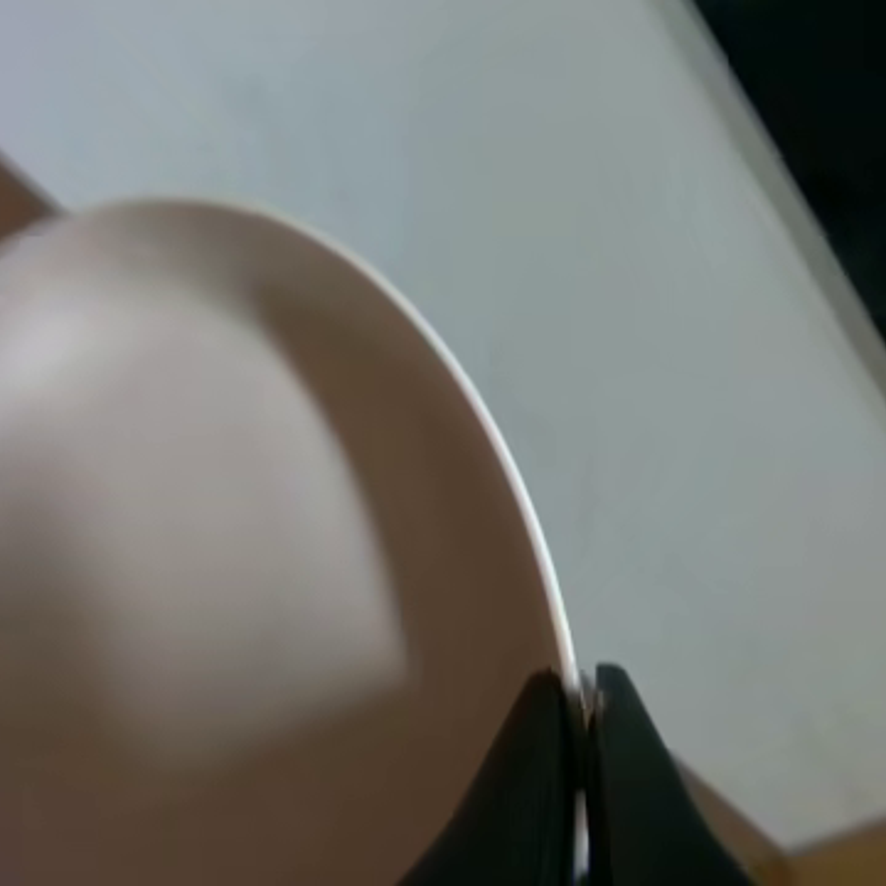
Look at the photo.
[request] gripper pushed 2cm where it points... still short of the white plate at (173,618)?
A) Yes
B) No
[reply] A
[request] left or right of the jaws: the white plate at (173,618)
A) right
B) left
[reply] B
